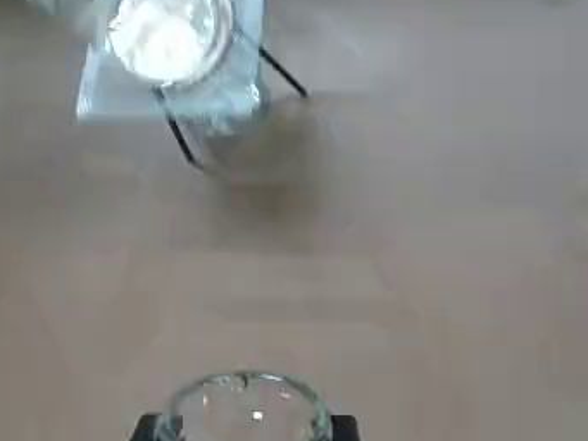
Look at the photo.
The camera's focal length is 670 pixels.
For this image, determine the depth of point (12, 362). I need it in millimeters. It's 571mm away.
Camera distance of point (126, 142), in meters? The depth is 0.589m.
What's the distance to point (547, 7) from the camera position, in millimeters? 533mm from the camera.
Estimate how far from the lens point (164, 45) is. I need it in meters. 0.444m or so.
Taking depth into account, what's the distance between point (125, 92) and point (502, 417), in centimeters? Roughly 35.1cm.
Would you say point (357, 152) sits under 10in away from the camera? Nope
